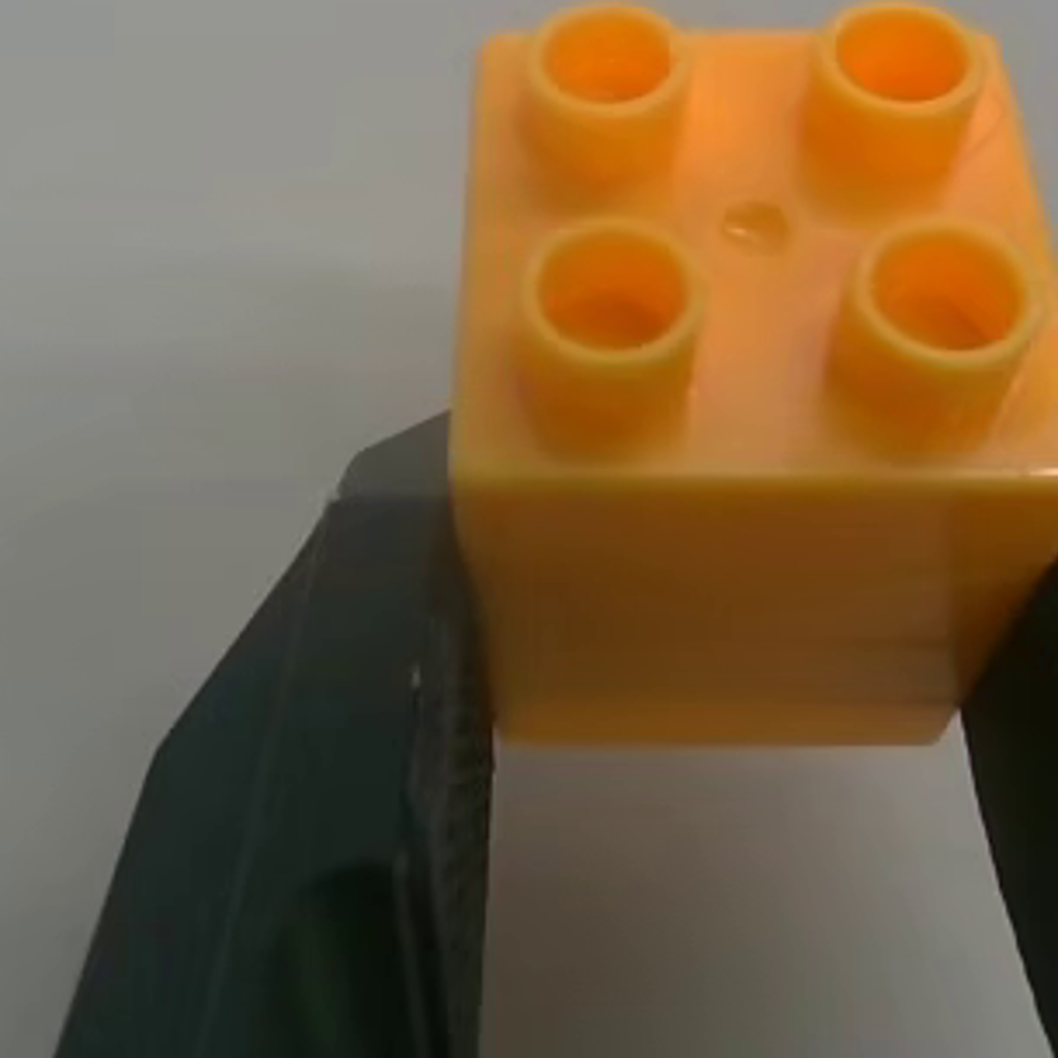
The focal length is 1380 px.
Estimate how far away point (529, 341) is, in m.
0.069
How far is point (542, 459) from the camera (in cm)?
7.1
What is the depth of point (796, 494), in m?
0.070
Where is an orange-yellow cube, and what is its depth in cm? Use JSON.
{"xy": [778, 452], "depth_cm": 7.0}
